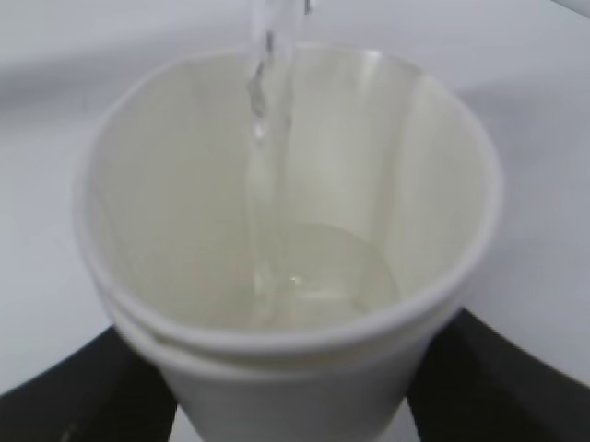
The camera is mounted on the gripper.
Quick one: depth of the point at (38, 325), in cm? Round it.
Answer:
About 22cm.
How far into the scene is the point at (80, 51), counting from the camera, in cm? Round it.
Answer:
About 42cm.
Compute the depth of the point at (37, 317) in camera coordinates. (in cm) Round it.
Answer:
About 22cm.
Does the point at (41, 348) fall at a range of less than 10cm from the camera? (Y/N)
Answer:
N.
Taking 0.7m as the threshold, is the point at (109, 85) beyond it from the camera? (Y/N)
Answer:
N.
